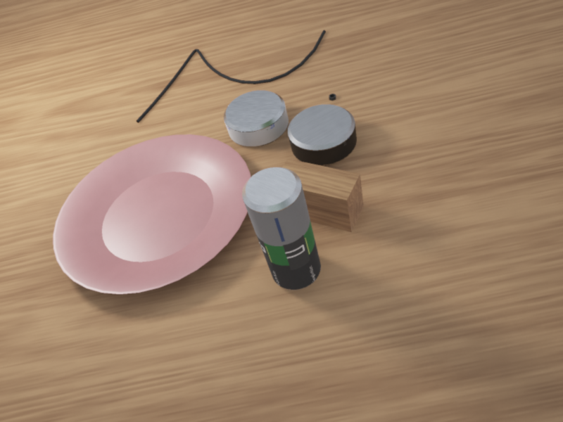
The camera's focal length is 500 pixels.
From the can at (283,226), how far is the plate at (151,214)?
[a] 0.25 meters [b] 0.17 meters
a
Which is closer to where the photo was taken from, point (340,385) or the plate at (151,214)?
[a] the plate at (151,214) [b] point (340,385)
b
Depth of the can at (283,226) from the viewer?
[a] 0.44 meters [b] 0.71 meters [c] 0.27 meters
a
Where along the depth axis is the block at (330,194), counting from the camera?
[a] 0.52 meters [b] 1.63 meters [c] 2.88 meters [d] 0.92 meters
a
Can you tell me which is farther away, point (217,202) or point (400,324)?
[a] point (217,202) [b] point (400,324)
a
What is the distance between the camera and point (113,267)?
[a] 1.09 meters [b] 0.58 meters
b
